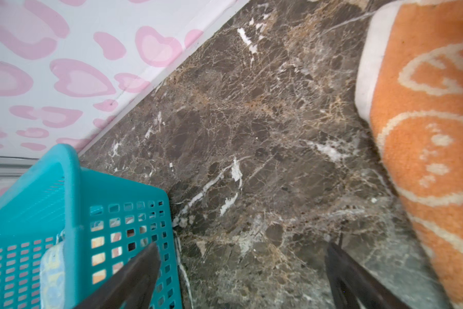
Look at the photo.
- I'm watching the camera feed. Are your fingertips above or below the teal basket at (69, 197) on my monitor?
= below
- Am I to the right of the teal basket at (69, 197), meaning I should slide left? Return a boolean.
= true
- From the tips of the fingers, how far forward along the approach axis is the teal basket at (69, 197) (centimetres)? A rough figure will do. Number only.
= 3
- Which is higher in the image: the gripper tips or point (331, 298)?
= the gripper tips
